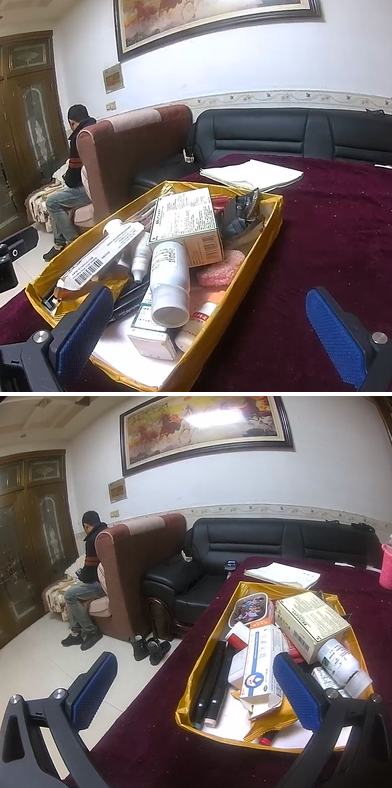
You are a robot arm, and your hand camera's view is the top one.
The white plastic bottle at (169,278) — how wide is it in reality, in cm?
3.2 centimetres
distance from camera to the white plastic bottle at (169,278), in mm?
180 millimetres
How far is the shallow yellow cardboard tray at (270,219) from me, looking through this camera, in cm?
29.2 centimetres
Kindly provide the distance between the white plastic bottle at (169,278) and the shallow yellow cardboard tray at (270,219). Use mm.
163 millimetres
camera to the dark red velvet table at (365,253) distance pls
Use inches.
10.3 inches
